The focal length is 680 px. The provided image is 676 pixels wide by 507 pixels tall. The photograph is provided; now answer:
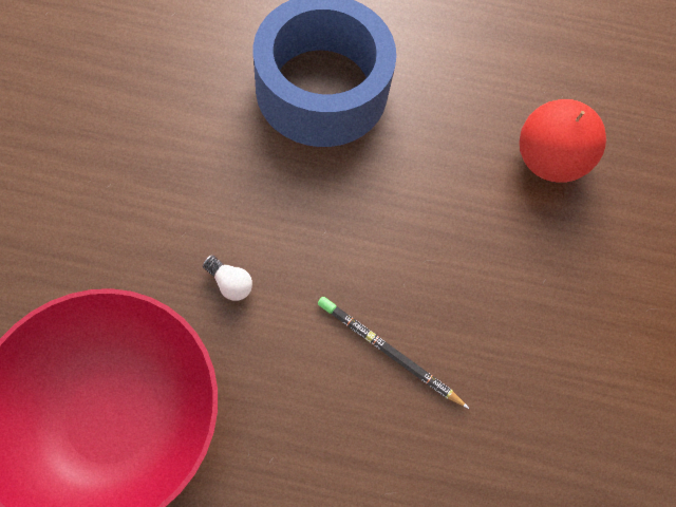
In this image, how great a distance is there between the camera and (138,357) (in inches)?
17.55

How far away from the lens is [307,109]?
47.6 cm

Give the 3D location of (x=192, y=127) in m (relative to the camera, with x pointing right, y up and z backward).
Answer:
(-0.112, 0.097, -0.520)

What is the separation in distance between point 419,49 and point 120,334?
1.077ft

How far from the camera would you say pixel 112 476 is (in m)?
0.419

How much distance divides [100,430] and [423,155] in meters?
0.303

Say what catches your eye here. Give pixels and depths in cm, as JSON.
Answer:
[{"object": "bulb", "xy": [229, 279], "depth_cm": 45.4}, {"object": "pencil", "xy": [390, 351], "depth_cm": 46.0}, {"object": "bowl", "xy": [92, 405], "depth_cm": 43.5}]

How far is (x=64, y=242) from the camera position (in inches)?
18.84

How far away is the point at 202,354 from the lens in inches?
16.14

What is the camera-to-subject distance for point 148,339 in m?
0.440

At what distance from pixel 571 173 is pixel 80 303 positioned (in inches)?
13.68

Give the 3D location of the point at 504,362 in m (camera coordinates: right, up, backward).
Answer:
(0.115, -0.075, -0.469)

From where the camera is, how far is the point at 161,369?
44.3cm

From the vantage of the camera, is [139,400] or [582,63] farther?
[582,63]

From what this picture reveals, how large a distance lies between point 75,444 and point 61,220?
0.523ft

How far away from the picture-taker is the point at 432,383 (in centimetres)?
45.4

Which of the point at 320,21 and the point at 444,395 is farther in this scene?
the point at 320,21
